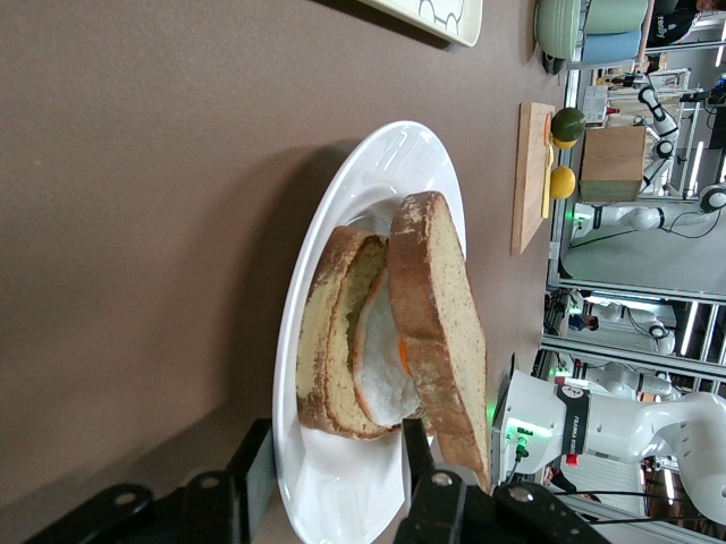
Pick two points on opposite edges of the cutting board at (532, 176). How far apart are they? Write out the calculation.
True size ≈ 23.6 cm
Edge pixels: (528, 241), (537, 103)
Size in the image = √((537 - 528)² + (241 - 103)²) = 138 px
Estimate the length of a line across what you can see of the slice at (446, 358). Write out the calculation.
True size ≈ 14.4 cm
Edge pixels: (406, 197), (476, 474)
Size in the image = √((476 - 406)² + (474 - 197)²) = 286 px
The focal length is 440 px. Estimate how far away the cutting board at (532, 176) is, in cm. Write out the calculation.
Depth = focal length × true size / size in the image = 440 × 23.6 / 138 = 75.2 cm
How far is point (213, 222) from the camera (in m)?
0.153
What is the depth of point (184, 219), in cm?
14.2
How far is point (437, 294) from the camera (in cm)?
18.5
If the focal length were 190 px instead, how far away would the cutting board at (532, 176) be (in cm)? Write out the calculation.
Depth = focal length × true size / size in the image = 190 × 23.6 / 138 = 32.5 cm
